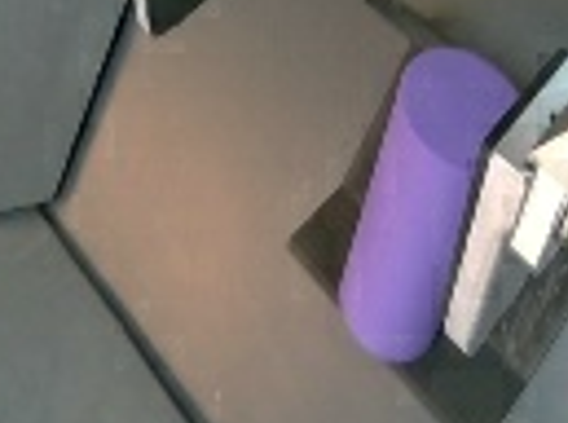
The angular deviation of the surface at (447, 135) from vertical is 37 degrees.
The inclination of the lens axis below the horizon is 61 degrees.
